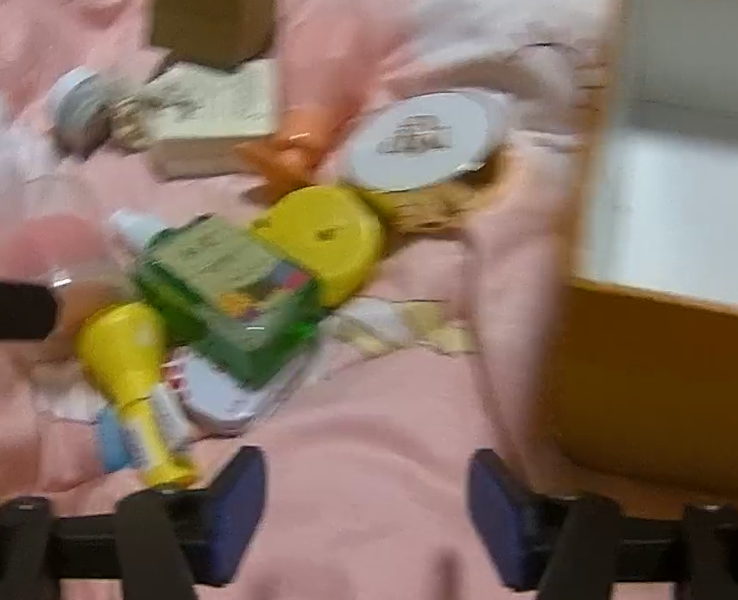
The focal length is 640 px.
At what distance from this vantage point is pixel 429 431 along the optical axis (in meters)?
0.24

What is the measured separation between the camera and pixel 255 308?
0.807 feet

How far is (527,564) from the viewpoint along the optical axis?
95 mm

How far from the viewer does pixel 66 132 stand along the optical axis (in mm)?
327

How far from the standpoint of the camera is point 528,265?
10.45 inches

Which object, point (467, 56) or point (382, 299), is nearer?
point (382, 299)

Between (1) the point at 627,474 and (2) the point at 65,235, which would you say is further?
(2) the point at 65,235

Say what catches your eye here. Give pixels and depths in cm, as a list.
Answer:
- yellow bottle (127, 350): 25.3 cm

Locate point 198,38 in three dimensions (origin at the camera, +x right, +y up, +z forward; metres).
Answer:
(-0.094, 0.145, 0.330)

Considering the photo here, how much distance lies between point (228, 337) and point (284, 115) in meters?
0.13

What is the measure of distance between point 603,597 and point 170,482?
19.8 centimetres

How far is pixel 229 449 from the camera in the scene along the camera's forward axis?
0.24 meters

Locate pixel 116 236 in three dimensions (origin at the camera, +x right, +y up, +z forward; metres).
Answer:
(-0.118, 0.030, 0.286)

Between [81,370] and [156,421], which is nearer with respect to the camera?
[156,421]

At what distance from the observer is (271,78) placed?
1.113ft

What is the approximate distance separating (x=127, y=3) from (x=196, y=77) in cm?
13.9

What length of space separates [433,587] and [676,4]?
0.28 meters

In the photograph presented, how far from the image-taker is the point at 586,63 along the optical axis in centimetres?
31.5
